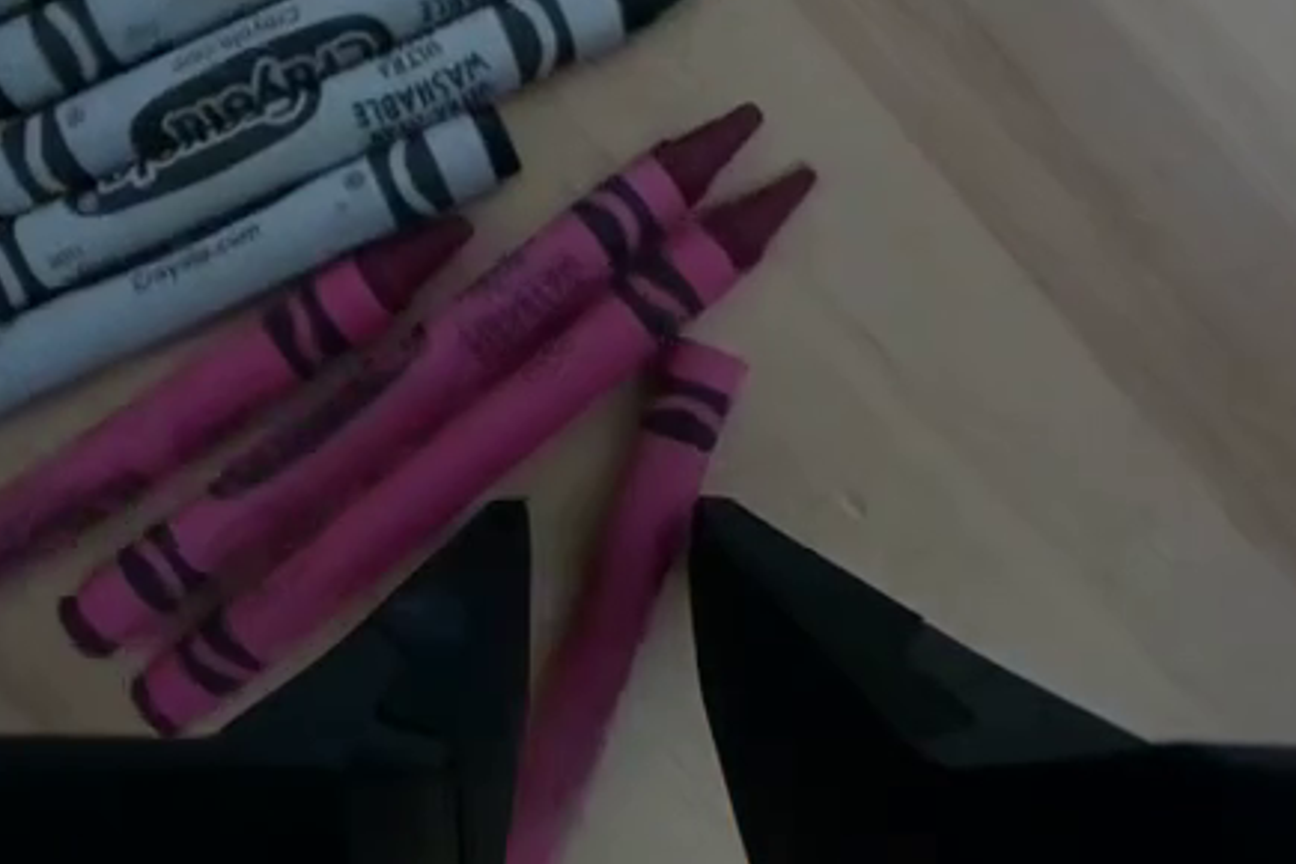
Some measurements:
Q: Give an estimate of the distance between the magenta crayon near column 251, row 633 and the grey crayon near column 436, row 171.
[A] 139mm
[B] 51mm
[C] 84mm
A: [B]
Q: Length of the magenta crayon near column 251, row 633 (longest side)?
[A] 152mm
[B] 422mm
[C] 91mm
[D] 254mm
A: [C]
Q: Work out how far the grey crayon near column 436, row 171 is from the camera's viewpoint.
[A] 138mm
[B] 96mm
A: [B]
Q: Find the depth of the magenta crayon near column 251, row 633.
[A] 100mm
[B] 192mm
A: [A]
